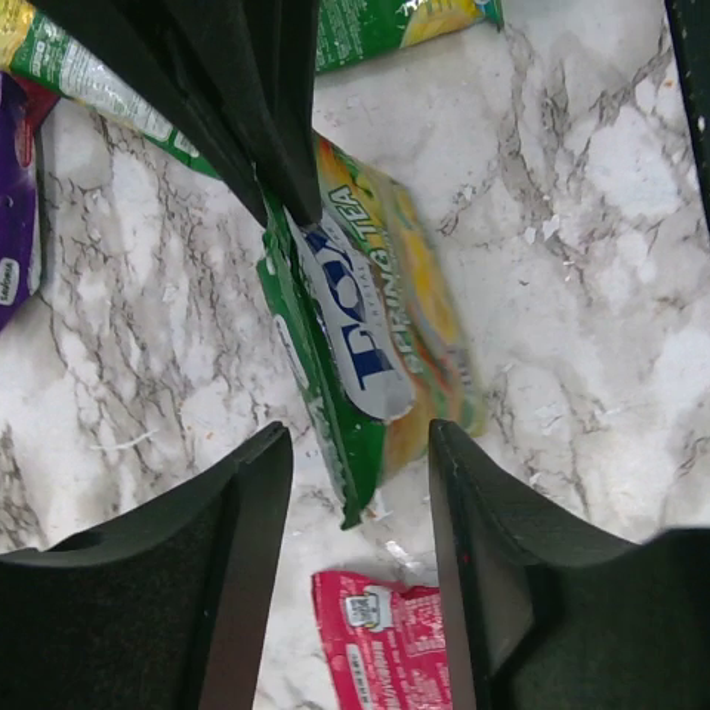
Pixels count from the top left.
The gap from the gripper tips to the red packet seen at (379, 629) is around 0.159 m.
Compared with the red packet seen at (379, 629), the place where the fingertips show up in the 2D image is higher.
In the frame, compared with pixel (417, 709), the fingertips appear higher.
